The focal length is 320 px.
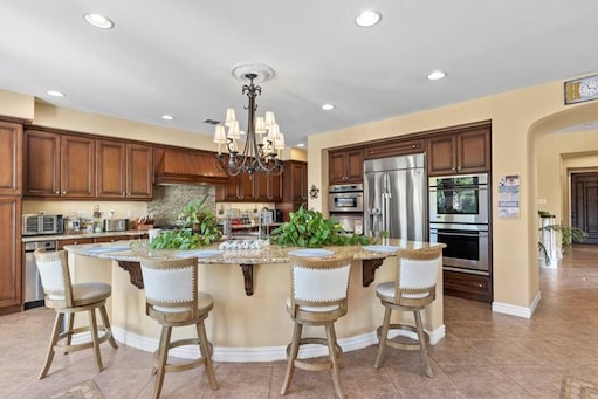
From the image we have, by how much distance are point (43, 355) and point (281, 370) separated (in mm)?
2110

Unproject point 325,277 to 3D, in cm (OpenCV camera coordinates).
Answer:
(17, 51, 207)

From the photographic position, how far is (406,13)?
2288 millimetres

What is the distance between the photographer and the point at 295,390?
2.22 m

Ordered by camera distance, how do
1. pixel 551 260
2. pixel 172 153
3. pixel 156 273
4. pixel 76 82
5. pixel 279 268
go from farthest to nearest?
pixel 551 260, pixel 172 153, pixel 76 82, pixel 279 268, pixel 156 273

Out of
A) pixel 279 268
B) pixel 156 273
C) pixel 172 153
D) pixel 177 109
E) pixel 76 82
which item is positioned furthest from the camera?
pixel 172 153

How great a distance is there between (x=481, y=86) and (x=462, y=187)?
4.29 feet

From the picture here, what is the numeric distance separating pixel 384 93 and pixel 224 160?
2078 millimetres

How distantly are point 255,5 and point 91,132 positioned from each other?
374cm

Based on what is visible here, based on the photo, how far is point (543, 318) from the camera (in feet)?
11.8

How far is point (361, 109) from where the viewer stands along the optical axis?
453 centimetres

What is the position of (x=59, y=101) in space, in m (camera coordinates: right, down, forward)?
(-3.12, -1.28, 4.16)

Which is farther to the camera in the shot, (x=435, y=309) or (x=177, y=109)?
(x=177, y=109)

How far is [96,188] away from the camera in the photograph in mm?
4732

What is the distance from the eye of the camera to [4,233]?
12.4 feet

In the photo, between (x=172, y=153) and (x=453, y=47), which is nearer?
(x=453, y=47)

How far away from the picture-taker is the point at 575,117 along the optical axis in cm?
381

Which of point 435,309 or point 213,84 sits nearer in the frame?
point 435,309

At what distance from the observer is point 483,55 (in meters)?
2.94

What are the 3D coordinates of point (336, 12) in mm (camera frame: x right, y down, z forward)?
(263, -1316, 2264)

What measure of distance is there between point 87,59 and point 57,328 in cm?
235

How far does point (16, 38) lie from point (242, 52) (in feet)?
5.89

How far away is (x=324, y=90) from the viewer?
3778 mm
